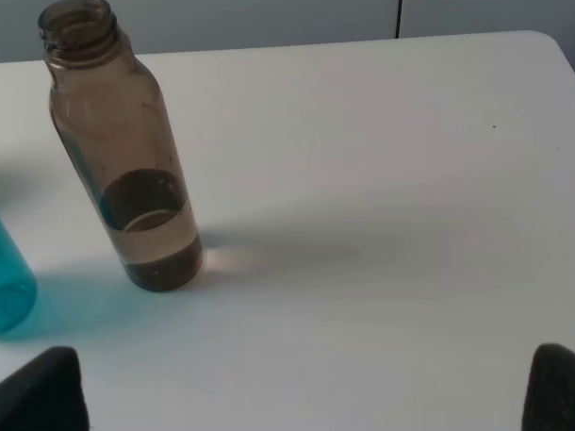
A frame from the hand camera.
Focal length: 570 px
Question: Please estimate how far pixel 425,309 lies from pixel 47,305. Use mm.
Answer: 282 millimetres.

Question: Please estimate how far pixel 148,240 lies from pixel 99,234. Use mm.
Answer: 104 millimetres.

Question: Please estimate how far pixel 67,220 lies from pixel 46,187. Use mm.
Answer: 47 millimetres.

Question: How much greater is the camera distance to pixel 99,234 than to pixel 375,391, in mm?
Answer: 95 millimetres.

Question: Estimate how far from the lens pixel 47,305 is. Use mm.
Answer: 436 millimetres.

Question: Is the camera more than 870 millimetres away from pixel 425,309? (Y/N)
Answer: N.

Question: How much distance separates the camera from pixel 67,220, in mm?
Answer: 489 millimetres.

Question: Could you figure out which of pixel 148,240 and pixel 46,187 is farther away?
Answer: Pixel 46,187.

